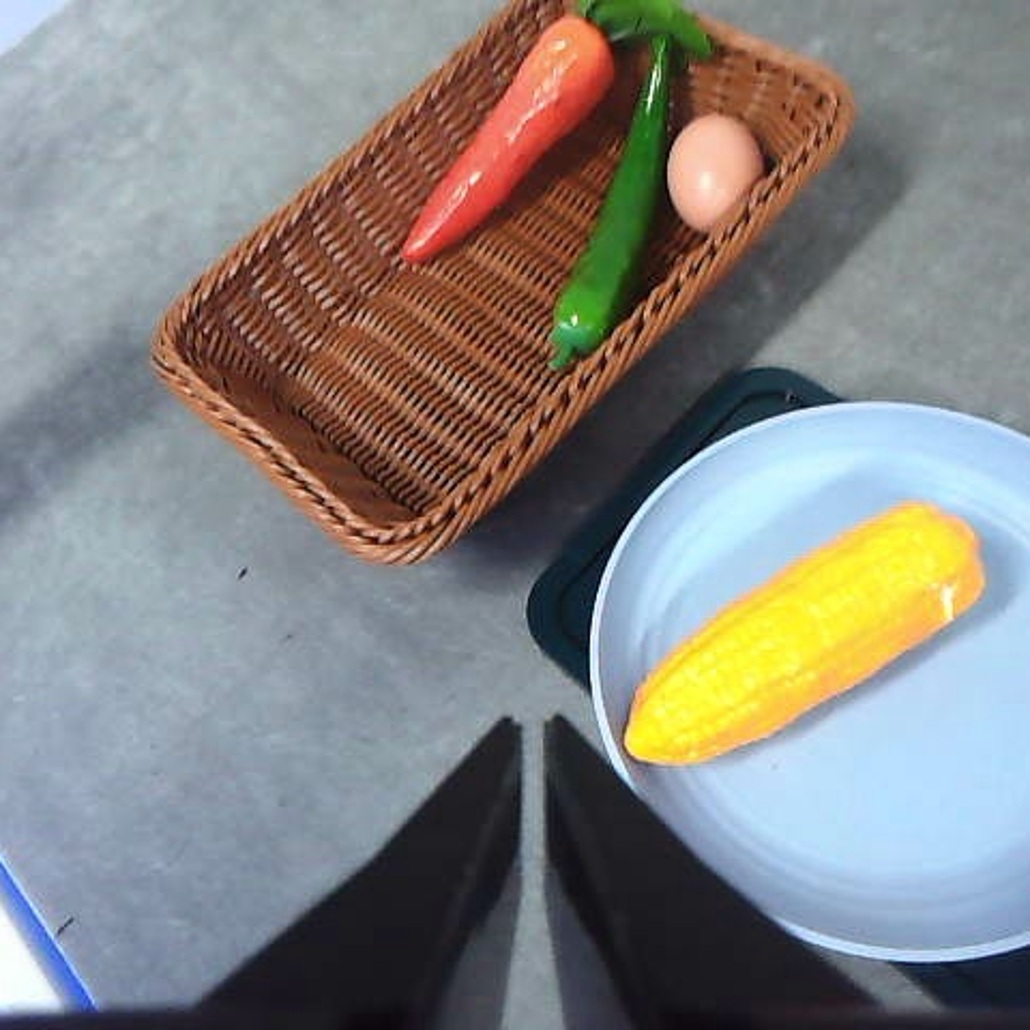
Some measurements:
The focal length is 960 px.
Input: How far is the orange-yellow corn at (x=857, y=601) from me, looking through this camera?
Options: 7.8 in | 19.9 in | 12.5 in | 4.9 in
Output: 12.5 in
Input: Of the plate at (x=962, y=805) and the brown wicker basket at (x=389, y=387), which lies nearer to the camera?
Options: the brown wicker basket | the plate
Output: the plate
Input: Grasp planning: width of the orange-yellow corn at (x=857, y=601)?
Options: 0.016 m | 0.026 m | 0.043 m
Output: 0.043 m
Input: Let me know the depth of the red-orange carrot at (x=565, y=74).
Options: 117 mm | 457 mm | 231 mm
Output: 457 mm
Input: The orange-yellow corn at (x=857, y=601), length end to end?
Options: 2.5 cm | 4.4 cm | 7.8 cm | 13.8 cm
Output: 13.8 cm
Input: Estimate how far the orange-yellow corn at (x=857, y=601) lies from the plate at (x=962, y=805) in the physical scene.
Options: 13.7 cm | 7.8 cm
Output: 7.8 cm
